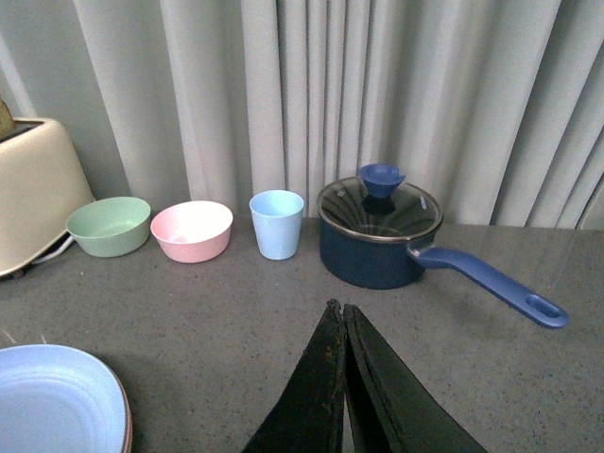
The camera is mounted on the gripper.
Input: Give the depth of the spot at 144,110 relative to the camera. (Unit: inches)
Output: 23.2 in
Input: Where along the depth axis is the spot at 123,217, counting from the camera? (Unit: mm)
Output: 623 mm
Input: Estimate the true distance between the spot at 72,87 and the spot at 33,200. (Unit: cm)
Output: 19.4 cm
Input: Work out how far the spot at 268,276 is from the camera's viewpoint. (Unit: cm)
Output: 52.3 cm
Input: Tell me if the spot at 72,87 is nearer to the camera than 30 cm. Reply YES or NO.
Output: NO
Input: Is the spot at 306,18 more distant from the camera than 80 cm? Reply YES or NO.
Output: NO
